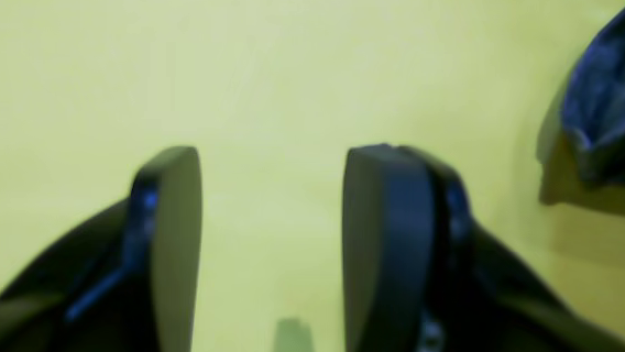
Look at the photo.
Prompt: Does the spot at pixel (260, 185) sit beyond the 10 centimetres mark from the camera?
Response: Yes.

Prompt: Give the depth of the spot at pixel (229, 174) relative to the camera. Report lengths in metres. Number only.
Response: 0.193

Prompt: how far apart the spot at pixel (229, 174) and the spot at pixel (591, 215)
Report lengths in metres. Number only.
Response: 0.116

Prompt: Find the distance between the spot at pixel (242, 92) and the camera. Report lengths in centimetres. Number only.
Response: 20.1

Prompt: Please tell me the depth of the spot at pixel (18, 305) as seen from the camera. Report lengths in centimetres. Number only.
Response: 7.2

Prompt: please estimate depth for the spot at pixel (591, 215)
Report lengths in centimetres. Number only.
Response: 19.3

